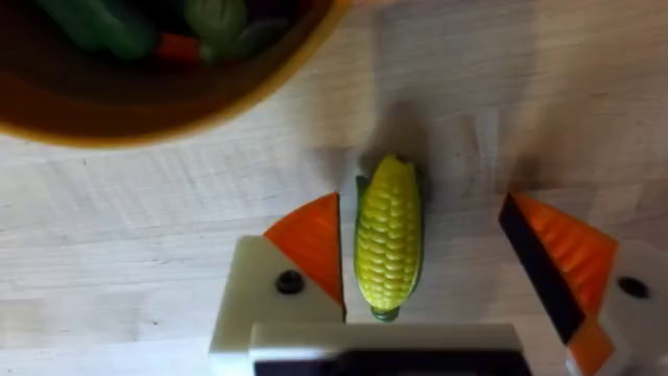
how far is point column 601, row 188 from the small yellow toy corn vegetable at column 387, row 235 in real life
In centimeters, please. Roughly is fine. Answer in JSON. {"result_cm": 12}
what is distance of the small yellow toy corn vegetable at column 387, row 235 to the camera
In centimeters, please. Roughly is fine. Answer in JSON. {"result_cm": 18}
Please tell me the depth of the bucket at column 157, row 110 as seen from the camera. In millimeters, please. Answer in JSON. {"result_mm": 99}
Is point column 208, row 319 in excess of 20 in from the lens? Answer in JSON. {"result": false}
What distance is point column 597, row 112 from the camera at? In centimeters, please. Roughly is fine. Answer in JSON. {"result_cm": 18}
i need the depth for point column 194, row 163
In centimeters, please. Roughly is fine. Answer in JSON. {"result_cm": 20}
